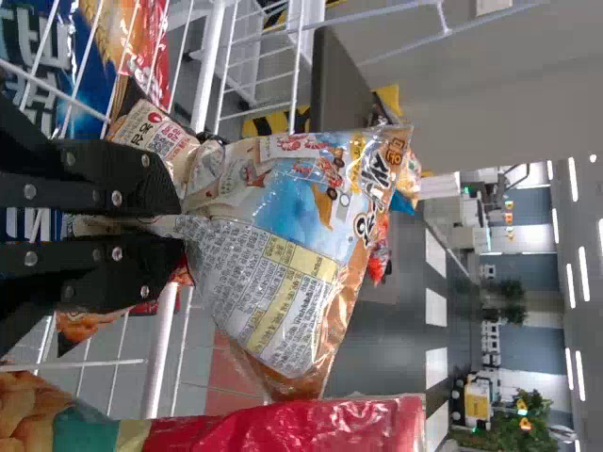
**How far is it from the spot at <15, 197> over to the blue-and-brown glossy bag at <292, 217> (centimeters)?**
Best guess: 10.4 cm.

**Does the spot at <150, 40> appear deeper in the image than the blue-and-brown glossy bag at <292, 217>? Yes or no?**
Yes

**i need the depth for the spot at <166, 71>
I need it in centimeters.**
Roughly 31.9 cm from the viewpoint.

**Please report the distance between the lens and the spot at <391, 324>. I need it in centimeters.**
Roughly 393.7 cm.

**In this picture, how far from the camera is the spot at <452, 53> (centimeters)?**
Close to 139.9 cm.

